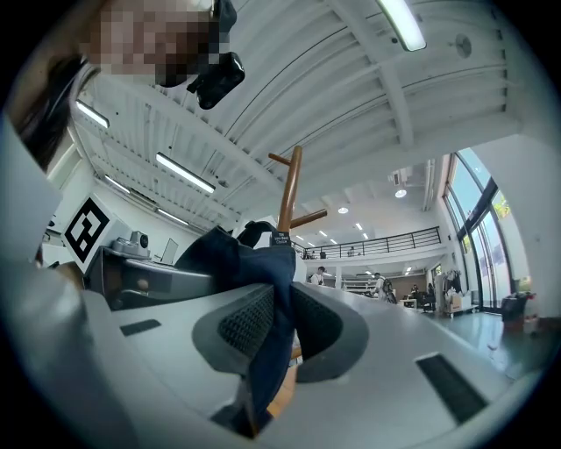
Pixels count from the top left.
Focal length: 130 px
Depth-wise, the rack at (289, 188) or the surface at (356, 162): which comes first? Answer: the rack at (289, 188)
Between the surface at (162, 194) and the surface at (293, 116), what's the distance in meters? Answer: approximately 4.64 m
